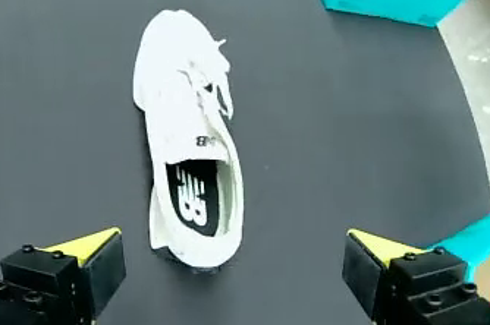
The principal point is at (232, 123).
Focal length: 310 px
Query: Relative to the camera, what is the 3D location of the insole? Give three values in inches along the axes x right, y down, z forward.
Result: (-1.7, 2.2, 12.0)
Query: Suppose the camera sits at the origin with axes x right, y down, z forward. Where, in inches, is the shoe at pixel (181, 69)?
Result: (-2.1, -2.1, 11.7)
